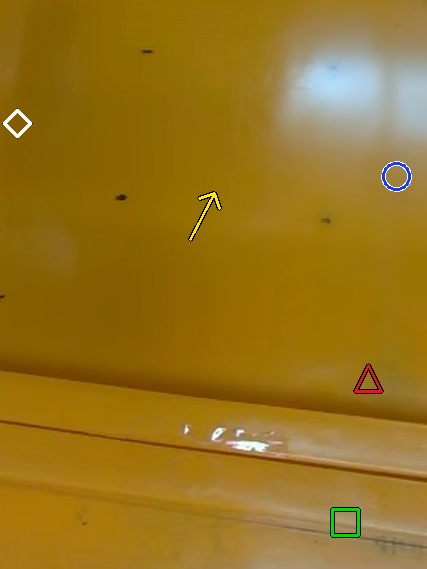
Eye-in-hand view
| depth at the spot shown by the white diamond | 29.1 cm. |
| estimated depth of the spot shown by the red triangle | 25.0 cm. |
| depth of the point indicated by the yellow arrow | 27.7 cm. |
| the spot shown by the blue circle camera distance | 27.9 cm. |
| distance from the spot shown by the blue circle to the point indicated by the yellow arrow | 8.4 cm. |
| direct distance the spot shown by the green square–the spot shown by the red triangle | 8.5 cm. |
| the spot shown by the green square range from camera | 17.5 cm. |
